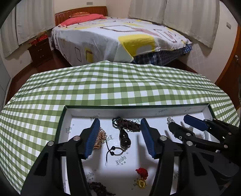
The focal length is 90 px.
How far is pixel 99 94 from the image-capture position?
7.78 inches

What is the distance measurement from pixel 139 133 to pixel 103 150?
2.61 inches

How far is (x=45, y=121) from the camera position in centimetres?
14.7

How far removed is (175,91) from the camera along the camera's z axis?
202 mm

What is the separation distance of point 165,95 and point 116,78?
13.1 centimetres

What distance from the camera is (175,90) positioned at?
8.05 inches

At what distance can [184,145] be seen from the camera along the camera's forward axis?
0.057 metres

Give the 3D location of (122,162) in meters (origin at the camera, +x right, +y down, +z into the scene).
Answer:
(0.002, 0.100, 0.116)

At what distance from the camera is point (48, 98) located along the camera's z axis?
7.11 inches

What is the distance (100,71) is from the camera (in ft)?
0.845

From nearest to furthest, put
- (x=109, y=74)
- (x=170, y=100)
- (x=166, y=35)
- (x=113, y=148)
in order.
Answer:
1. (x=113, y=148)
2. (x=170, y=100)
3. (x=109, y=74)
4. (x=166, y=35)

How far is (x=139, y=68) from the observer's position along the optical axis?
311 millimetres

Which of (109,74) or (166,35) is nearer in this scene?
(109,74)

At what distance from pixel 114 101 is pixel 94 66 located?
0.484 ft

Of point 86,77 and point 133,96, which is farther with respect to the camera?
point 86,77

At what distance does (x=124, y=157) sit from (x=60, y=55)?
194.6 cm

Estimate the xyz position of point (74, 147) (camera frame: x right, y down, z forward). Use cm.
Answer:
(-3.7, 4.0, 6.0)
